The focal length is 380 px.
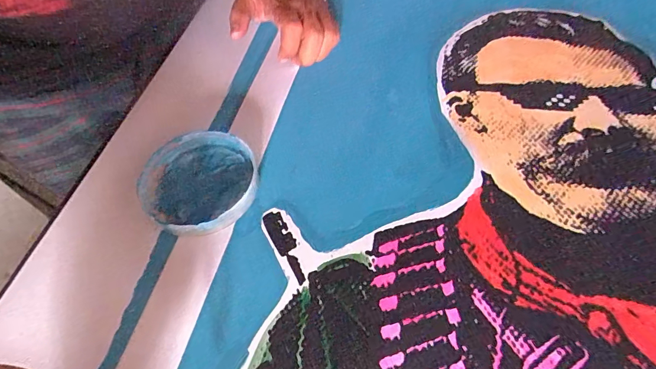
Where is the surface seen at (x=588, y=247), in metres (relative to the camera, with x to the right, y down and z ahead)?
(0.172, 0.041, 0.255)

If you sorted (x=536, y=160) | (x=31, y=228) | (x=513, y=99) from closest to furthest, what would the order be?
1. (x=536, y=160)
2. (x=513, y=99)
3. (x=31, y=228)

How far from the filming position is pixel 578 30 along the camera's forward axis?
39.4 cm

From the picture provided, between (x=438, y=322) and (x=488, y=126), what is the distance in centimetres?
17.2

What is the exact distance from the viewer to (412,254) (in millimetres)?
261

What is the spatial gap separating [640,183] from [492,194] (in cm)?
10.8

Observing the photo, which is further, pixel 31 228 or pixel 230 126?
pixel 31 228

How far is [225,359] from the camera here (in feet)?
0.760

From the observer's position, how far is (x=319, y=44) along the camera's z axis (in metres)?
0.357

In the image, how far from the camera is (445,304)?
24.1cm

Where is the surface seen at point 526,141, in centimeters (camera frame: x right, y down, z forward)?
(15.9, -3.5, 31.0)

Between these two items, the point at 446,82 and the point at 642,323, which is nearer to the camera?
the point at 642,323

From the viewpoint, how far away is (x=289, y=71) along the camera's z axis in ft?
1.252

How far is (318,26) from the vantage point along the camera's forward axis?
1.170 feet

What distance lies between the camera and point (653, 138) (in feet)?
1.013

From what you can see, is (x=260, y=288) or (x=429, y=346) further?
(x=260, y=288)

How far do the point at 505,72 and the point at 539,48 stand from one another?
57 millimetres

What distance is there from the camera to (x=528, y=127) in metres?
0.320

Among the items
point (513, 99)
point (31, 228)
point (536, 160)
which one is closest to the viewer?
point (536, 160)

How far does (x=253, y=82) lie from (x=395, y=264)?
226 mm

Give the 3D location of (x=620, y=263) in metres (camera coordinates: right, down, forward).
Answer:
(0.184, 0.050, 0.245)

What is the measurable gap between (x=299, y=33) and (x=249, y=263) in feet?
0.697

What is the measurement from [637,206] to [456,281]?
5.63 inches
